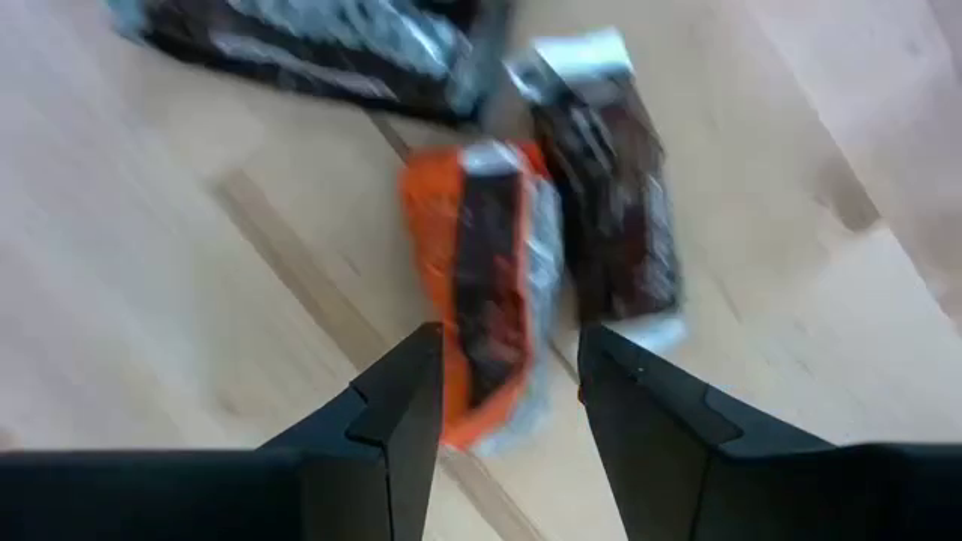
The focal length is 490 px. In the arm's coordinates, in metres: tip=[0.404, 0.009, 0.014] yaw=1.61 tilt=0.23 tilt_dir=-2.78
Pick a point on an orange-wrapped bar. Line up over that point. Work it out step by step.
Orange-wrapped bar: at (484, 314)
Where the gripper would land: (525, 351)
Error right in the image ≈ -0.009 m
Error up in the image ≈ 0.008 m
Image right, in the arm's axes = (cos(yaw), sin(yaw)) = (cos(1.61), sin(1.61)) = (-0.039, 0.999)
Image up, in the arm's axes = (-sin(yaw), cos(yaw)) = (-0.999, -0.039)
Move = error right × image right + error up × image up = -0.009 × (-0.039, 0.999) + 0.008 × (-0.999, -0.039) = (-0.008, -0.009) m
Goal = tip + move = (0.404, 0.009) + (-0.008, -0.009) = (0.396, 0.000) m
Length of the move = √((-0.008)² + (-0.009)²) = 0.012 m
Lined up already (within 0.02 m)? 0.012 < 0.02, so yes
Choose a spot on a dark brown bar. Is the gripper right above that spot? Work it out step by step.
Dark brown bar: at (608, 211)
Where the gripper would land: (525, 351)
Error right in the image ≈ 0.019 m
Error up in the image ≈ 0.030 m
Image right, in the arm's axes = (cos(yaw), sin(yaw)) = (cos(1.61), sin(1.61)) = (-0.039, 0.999)
Image up, in the arm's axes = (-sin(yaw), cos(yaw)) = (-0.999, -0.039)
Move = error right × image right + error up × image up = 0.019 × (-0.039, 0.999) + 0.030 × (-0.999, -0.039) = (-0.031, 0.018) m
Goal = tip + move = (0.404, 0.009) + (-0.031, 0.018) = (0.373, 0.027) m
Length of the move = √((-0.031)² + 0.018²) = 0.036 m
Lined up (within 0.02 m)? 0.036 ≥ 0.02, so no
